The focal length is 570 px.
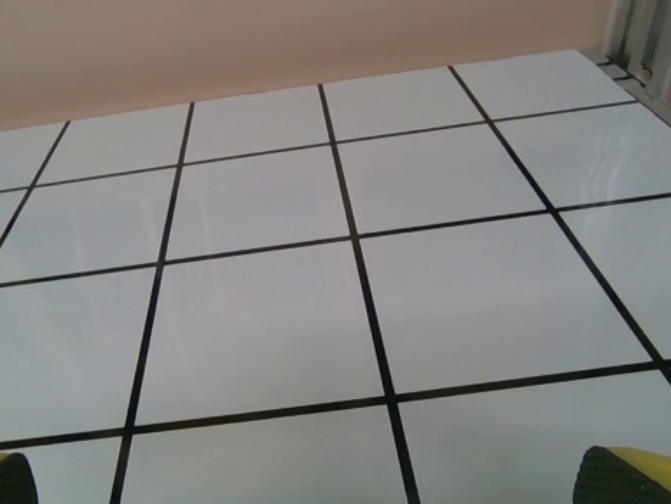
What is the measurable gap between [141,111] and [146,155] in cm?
7.6

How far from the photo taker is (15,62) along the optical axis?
42.7 centimetres

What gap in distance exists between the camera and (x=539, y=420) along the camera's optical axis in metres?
0.202

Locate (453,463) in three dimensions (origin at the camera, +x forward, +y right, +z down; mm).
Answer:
(192, 40, 71)

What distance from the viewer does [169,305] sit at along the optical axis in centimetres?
26.2

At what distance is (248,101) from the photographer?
0.430 m

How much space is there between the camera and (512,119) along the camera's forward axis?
14.72 inches

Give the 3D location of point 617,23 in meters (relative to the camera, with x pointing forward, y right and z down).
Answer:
(0.460, 0.218, -0.177)

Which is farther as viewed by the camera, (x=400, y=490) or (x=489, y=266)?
(x=489, y=266)

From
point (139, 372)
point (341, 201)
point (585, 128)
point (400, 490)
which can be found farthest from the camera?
point (585, 128)

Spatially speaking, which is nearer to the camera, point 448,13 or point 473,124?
point 473,124

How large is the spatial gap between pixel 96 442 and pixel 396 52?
362 mm

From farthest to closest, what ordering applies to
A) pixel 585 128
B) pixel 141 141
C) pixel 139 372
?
1. pixel 141 141
2. pixel 585 128
3. pixel 139 372

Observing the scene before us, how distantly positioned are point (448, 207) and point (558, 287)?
0.247 feet

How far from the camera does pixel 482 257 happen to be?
273mm

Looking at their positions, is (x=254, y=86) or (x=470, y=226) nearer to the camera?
(x=470, y=226)

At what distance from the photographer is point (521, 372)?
0.219 meters

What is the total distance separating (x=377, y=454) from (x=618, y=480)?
0.115 m

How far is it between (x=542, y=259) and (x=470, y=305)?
0.047 m

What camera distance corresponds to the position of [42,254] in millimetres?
301

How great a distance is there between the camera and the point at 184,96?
0.449 m

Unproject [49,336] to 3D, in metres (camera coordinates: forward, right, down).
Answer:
(0.251, -0.132, 0.039)

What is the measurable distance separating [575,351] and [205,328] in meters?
0.153
